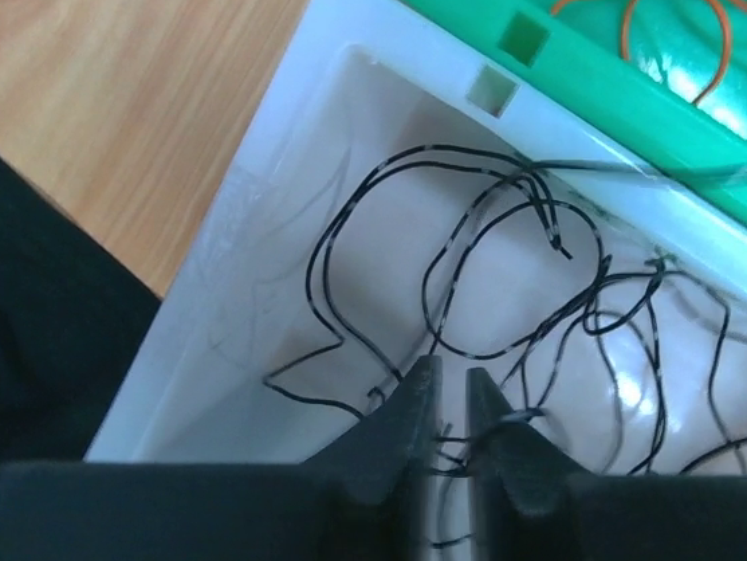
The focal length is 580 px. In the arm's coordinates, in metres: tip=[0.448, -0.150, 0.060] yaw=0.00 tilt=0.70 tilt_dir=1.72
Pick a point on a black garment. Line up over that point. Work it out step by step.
Black garment: at (15, 313)
Where the gripper would land: (468, 338)
Error right in the image ≈ -0.152 m
Error up in the image ≈ 0.004 m
Image right, in the arm's axes = (cos(yaw), sin(yaw)) = (cos(0.00), sin(0.00)) = (1.000, 0.000)
Image up, in the arm's axes = (-sin(yaw), cos(yaw)) = (0.000, 1.000)
Move = error right × image right + error up × image up = -0.152 × (1.000, 0.000) + 0.004 × (0.000, 1.000) = (-0.152, 0.004) m
New position = tip + move = (0.448, -0.150) + (-0.152, 0.004) = (0.296, -0.146) m
Length of the move = √((-0.152)² + 0.004²) = 0.152 m
Already lined up (within 0.02 m)? 0.152 ≥ 0.02, so no
